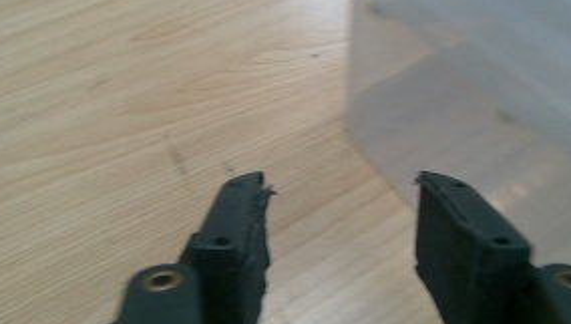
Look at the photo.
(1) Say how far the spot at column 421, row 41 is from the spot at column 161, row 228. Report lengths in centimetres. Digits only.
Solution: 13.7
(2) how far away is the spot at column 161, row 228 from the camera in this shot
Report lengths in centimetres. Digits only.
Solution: 20.2
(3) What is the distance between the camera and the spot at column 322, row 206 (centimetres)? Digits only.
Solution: 20.6
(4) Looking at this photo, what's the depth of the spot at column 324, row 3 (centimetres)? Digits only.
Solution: 29.1
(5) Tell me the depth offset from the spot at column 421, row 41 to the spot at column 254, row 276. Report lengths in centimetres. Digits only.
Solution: -6.3
